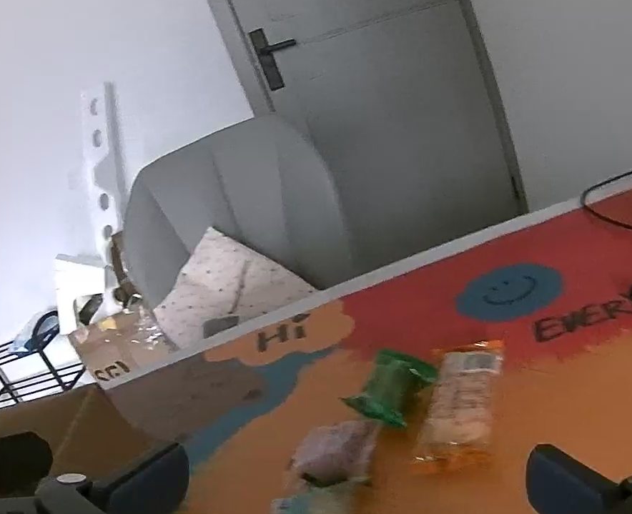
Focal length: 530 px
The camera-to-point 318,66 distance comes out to 1.85 m.
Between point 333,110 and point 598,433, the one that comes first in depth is point 598,433.
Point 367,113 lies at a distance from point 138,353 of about 1.20 m.
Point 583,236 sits 0.48 m from the camera.
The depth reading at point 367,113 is 1.92 m.
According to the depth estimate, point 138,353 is 1.83 m from the camera.
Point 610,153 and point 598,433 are 1.19 m apart.
